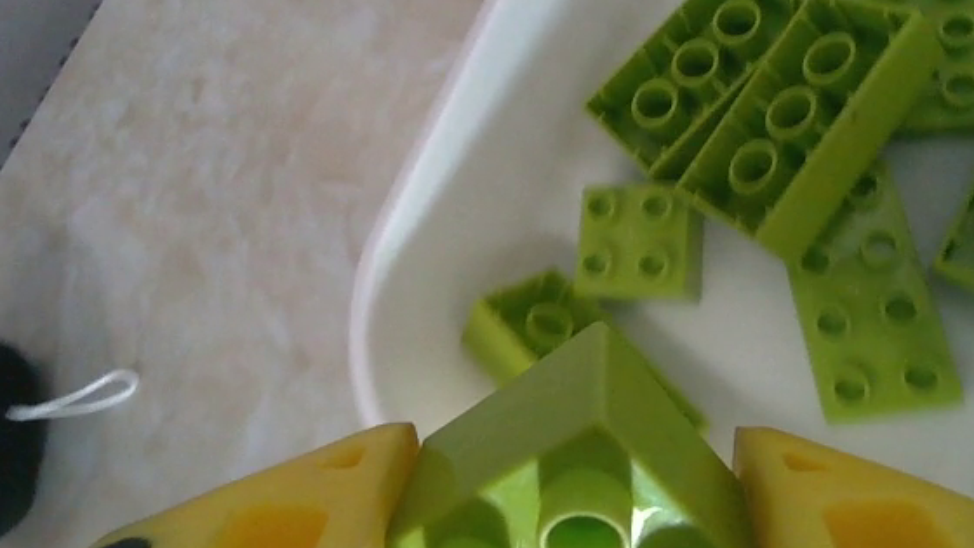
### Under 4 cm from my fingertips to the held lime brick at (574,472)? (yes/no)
Yes

